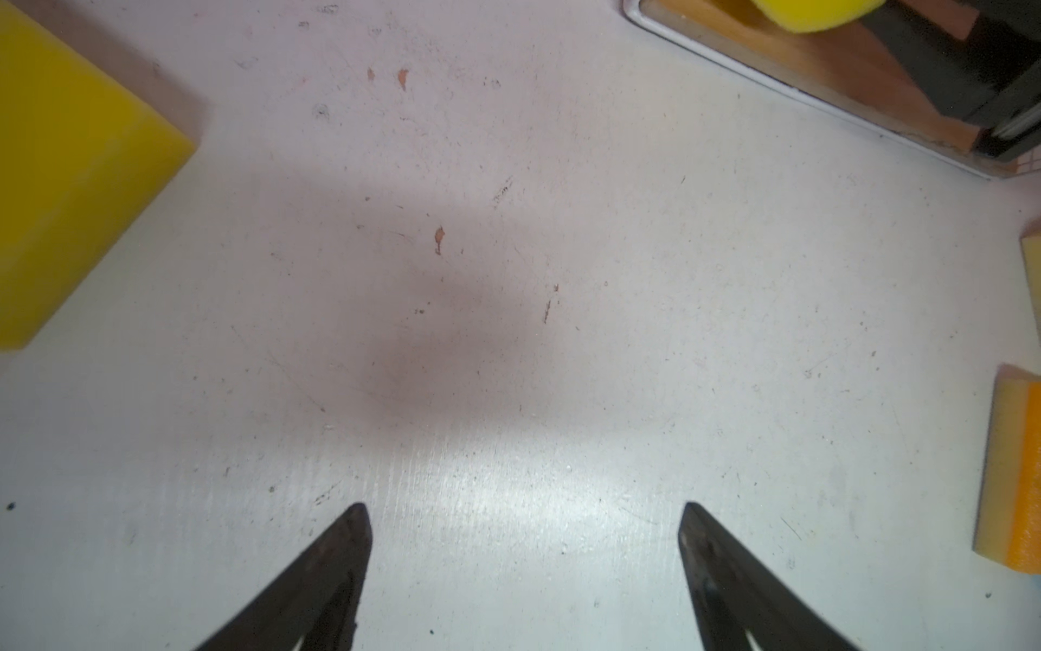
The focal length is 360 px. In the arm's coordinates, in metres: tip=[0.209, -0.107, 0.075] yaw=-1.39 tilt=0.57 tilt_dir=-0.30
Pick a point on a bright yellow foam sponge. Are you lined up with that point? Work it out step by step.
Bright yellow foam sponge: pixel (92, 152)
Spot straight below the gripper: (476, 449)
Gap right in the image ≈ -0.116 m
Gap up in the image ≈ 0.096 m
Image right, in the arm's axes = (cos(yaw), sin(yaw)) = (cos(-1.39), sin(-1.39)) = (0.180, -0.984)
Image up, in the arm's axes = (-sin(yaw), cos(yaw)) = (0.984, 0.180)
Move = gap right · image right + gap up · image up = -0.116 · (0.180, -0.984) + 0.096 · (0.984, 0.180) = (0.074, 0.131) m
Goal = tip + move = (0.209, -0.107) + (0.074, 0.131) = (0.283, 0.024) m
Distance to move = √(0.074² + 0.131²) = 0.150 m
Lined up (within 0.02 m)? 0.150 ≥ 0.02, so no
